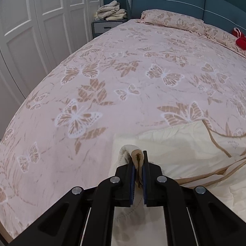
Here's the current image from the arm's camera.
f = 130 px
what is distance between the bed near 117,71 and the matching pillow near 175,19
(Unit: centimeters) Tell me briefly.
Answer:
Somewhere around 107.0 centimetres.
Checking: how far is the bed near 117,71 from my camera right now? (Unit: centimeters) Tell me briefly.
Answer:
39.1 centimetres, roughly.
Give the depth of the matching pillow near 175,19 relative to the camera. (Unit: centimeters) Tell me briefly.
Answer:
Maybe 82.0 centimetres.
